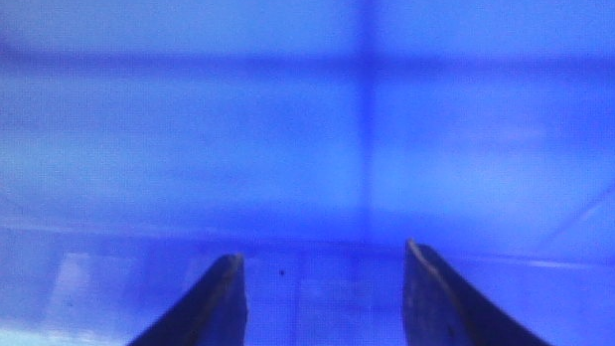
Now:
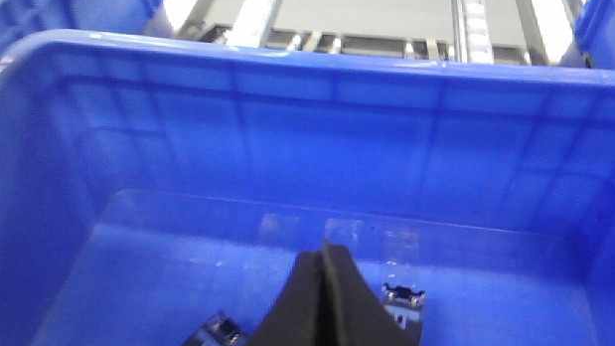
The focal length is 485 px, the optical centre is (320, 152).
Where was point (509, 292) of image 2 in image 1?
out of view
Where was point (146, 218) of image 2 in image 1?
out of view
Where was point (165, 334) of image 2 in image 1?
out of view
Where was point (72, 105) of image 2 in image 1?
out of view
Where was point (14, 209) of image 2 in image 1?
out of view
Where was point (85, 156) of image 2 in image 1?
out of view
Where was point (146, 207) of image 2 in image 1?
out of view
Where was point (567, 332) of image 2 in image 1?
out of view
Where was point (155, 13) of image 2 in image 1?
out of view
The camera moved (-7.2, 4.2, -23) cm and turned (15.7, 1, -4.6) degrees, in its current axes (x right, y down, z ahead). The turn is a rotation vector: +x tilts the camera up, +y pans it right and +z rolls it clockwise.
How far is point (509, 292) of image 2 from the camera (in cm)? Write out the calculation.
Same point in image 1: out of view, so can't triangulate
Depth by eye ≈ 35.0 cm
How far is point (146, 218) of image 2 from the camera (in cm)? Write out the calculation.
Same point in image 1: out of view, so can't triangulate
Depth by eye ≈ 39.8 cm
